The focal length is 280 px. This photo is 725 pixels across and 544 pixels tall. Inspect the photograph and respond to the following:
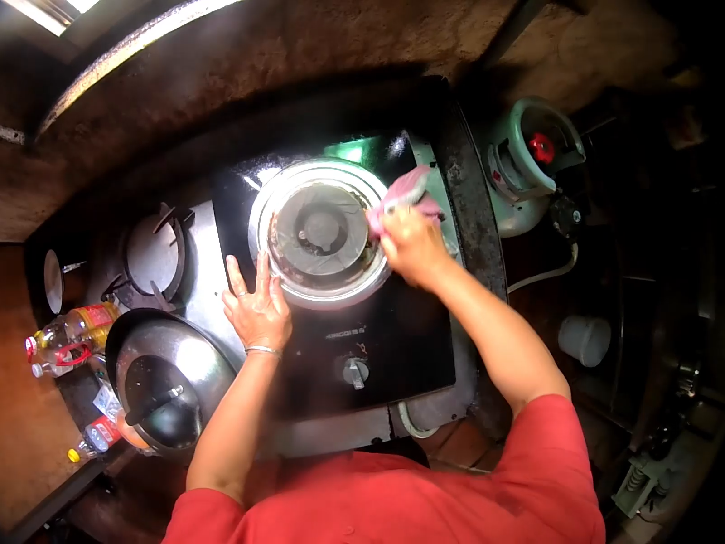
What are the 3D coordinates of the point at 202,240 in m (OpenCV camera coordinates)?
(-0.313, -0.062, 0.484)

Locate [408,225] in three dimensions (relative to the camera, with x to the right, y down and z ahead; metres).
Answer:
(0.059, -0.059, 0.348)

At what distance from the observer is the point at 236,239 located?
0.406 meters

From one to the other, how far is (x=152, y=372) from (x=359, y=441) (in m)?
0.445

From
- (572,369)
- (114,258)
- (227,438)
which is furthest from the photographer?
(572,369)

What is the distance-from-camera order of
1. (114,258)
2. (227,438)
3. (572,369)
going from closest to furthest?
(227,438) < (114,258) < (572,369)

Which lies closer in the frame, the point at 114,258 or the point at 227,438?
the point at 227,438

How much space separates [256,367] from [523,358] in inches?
13.84

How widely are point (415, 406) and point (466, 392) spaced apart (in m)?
0.120

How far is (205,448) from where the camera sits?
9.94 inches

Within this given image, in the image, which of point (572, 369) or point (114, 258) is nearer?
point (114, 258)

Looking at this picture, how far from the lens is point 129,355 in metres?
0.369

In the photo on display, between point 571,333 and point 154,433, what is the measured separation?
1.563 metres

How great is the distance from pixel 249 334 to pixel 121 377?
320 millimetres

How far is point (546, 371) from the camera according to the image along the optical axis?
26.6 centimetres

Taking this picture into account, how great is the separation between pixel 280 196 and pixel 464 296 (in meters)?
0.302

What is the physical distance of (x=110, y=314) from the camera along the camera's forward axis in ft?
1.442

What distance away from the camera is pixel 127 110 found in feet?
0.722

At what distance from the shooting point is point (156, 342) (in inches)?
14.96

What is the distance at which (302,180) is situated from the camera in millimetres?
411

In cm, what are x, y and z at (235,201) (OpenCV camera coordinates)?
(-20.0, -11.3, 40.1)

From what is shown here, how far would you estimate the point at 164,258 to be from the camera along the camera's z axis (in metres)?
0.476

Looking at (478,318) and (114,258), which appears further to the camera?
(114,258)
